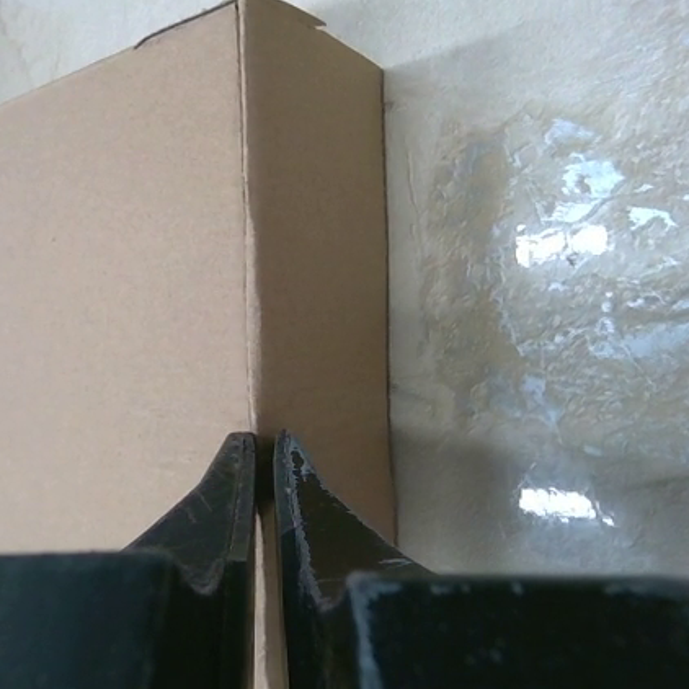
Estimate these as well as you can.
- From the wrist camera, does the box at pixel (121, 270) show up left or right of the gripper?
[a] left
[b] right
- a
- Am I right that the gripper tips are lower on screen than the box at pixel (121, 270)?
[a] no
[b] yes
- b
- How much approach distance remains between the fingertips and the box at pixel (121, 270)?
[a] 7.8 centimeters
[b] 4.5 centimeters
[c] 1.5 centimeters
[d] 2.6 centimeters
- b
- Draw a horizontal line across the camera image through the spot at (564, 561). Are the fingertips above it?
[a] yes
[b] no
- a
